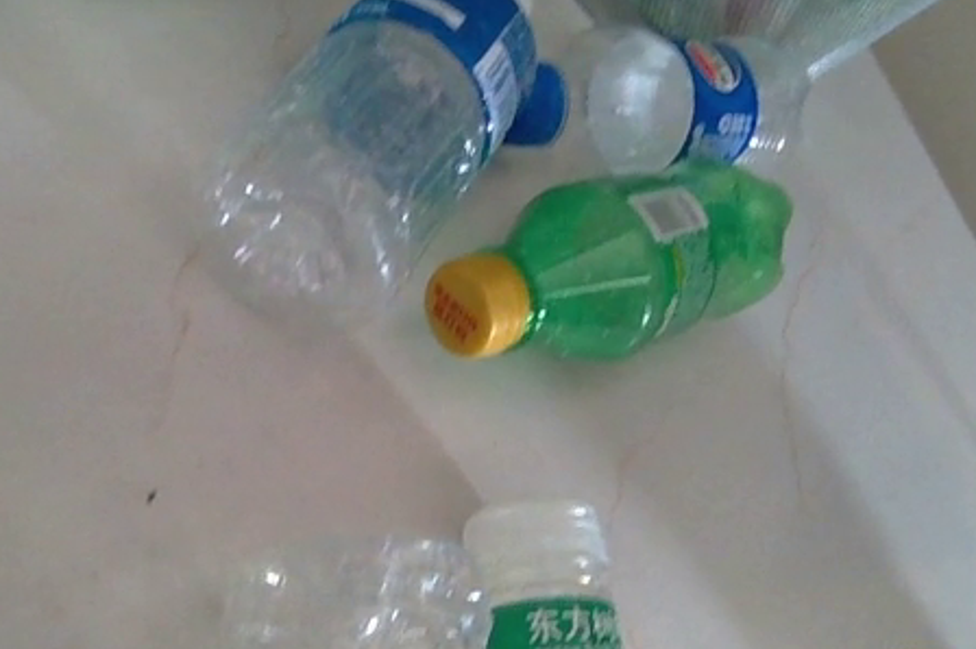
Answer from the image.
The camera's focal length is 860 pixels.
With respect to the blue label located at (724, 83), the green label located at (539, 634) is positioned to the left in the frame.
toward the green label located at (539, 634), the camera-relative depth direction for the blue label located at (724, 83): closer
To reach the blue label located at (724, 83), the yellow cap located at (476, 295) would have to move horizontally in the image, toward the right.
